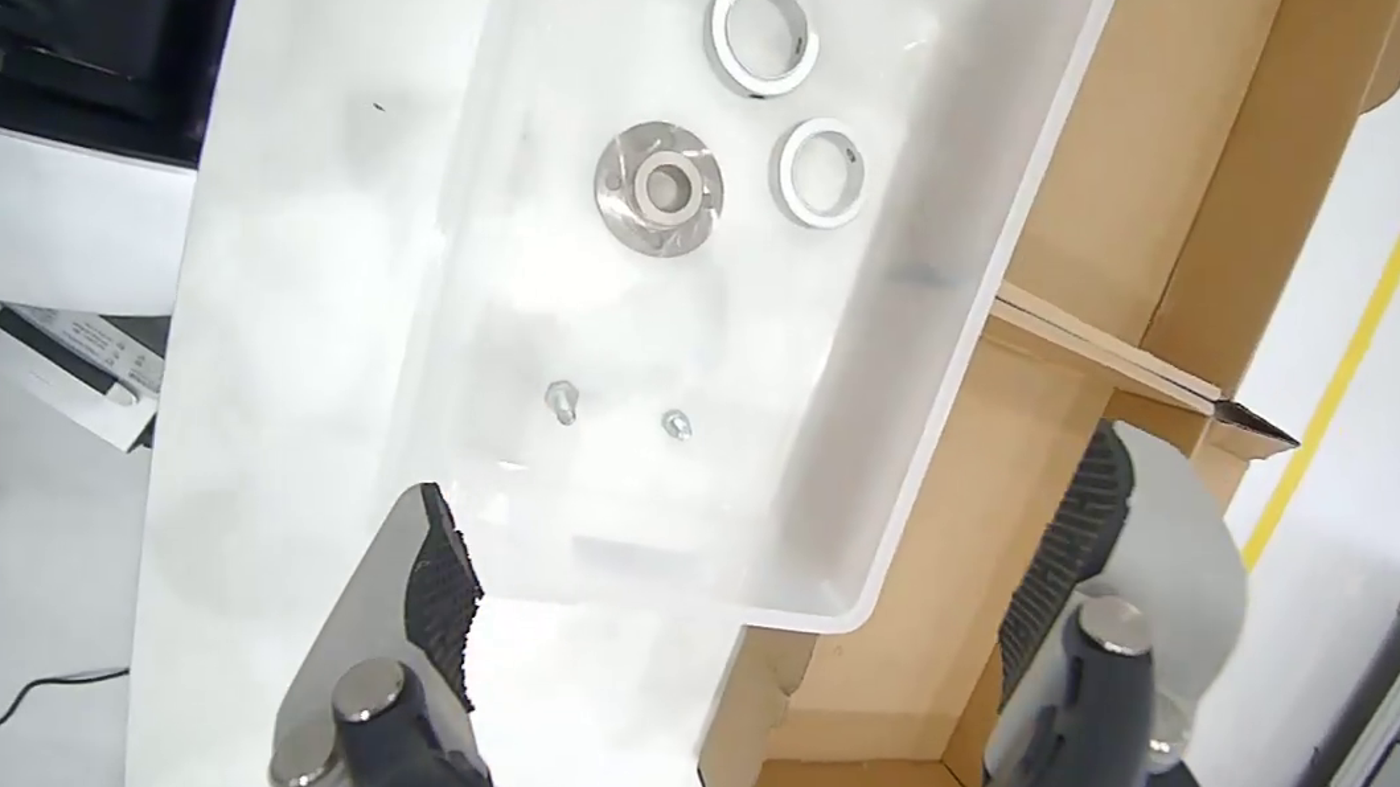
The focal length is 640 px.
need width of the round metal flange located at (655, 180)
About 55 millimetres
